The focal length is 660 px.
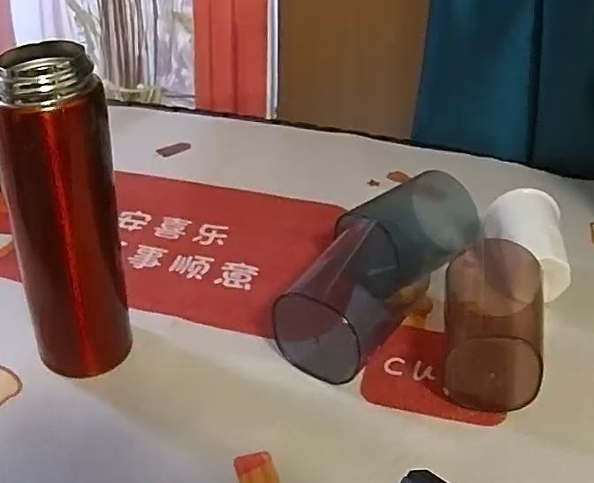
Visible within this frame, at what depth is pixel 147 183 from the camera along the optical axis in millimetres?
587

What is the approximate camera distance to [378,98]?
772mm

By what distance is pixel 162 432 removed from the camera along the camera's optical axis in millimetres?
358

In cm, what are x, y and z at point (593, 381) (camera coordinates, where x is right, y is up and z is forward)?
(20.6, -8.8, 41.4)

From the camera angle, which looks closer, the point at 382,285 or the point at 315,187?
the point at 382,285

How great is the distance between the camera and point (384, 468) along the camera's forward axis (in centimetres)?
34.8

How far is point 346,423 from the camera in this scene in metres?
0.372

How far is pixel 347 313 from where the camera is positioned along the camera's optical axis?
36.8 centimetres

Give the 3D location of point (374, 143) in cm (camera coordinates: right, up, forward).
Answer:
(8.1, 10.2, 68.0)

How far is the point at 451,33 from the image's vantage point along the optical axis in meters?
0.610

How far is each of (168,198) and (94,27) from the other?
461 millimetres

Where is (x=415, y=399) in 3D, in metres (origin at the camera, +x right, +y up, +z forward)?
(0.073, -0.094, 0.391)

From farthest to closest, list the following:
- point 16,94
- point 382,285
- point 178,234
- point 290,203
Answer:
point 290,203 > point 178,234 > point 382,285 > point 16,94

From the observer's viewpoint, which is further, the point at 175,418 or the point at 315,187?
the point at 315,187

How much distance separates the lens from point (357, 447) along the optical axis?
35.8 centimetres

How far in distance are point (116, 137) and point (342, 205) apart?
25.6 cm

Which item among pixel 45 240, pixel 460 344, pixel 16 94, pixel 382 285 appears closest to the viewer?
pixel 16 94

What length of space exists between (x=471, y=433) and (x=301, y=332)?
0.118 meters

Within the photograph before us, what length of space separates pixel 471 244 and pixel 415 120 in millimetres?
257

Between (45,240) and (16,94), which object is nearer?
(16,94)

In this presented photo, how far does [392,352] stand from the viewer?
422 millimetres

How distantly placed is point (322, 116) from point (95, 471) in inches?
25.06

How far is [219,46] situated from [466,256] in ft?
1.928
